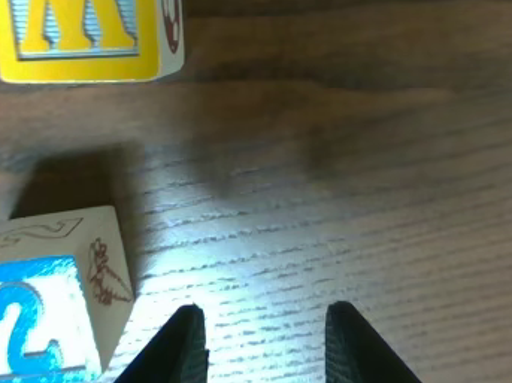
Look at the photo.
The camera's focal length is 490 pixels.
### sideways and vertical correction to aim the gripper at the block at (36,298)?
Left 0.05 m and up 0.00 m

